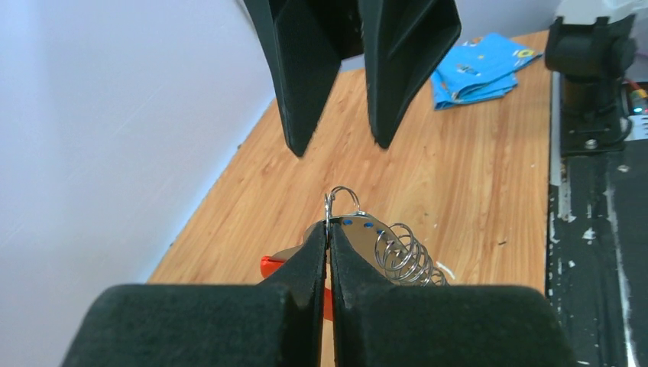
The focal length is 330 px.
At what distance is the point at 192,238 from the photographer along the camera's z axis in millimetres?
725

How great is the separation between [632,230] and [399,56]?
15.57 inches

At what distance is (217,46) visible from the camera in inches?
34.19

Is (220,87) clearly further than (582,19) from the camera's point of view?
Yes

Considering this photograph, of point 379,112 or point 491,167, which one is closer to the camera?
point 379,112

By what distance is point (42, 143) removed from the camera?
57.5 centimetres

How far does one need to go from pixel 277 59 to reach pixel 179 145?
0.720 m

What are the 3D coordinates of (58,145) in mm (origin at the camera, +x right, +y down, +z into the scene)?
(-495, -75, 594)

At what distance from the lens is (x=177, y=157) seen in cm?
78.2

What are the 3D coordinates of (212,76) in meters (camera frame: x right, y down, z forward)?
(-0.308, -0.289, 0.858)

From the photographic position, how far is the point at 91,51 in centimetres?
63.5

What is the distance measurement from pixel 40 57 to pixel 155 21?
0.810ft

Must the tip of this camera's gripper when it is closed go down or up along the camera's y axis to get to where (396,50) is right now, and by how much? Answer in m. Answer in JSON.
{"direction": "up", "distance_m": 0.075}

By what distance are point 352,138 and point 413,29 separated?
56.4 cm

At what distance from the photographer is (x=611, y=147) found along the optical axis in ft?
1.418

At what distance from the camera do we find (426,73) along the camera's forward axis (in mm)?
150

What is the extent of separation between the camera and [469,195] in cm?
48.8

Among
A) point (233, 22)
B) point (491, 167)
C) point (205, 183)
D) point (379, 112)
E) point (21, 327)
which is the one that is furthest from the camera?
point (233, 22)

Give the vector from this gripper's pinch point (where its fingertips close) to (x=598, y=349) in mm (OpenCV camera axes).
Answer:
(260, 138, 165)

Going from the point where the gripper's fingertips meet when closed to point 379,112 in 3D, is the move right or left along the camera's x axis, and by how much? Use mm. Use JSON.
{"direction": "right", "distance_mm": 20}

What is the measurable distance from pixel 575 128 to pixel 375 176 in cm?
30.8

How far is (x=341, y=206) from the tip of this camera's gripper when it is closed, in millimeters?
440

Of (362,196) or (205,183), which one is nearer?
(362,196)

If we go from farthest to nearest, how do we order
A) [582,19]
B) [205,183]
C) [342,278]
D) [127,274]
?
1. [205,183]
2. [127,274]
3. [582,19]
4. [342,278]

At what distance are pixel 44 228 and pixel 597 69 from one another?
881 mm

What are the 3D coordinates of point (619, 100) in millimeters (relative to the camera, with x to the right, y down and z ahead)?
(415, -124, 467)

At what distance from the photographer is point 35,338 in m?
0.569
